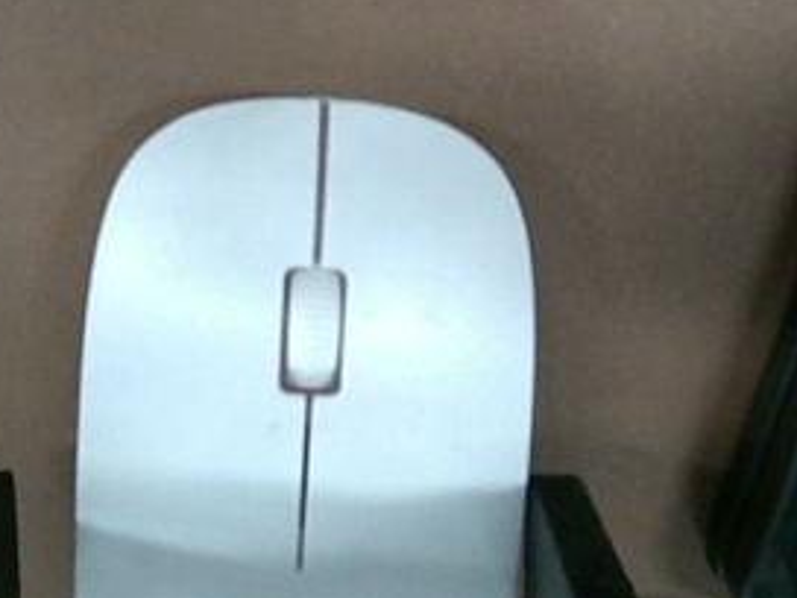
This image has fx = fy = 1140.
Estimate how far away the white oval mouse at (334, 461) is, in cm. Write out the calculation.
Real size ≈ 5.4 cm
Edge pixels: (77, 461), (528, 461)
Size in pixels = 528 − 77 = 451 px
Depth = focal length × real size ÷ size in pixels = 1140 × 5.4 ÷ 451 = 13.6 cm
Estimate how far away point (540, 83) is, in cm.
15.1
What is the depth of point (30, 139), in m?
0.151
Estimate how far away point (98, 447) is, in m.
0.135
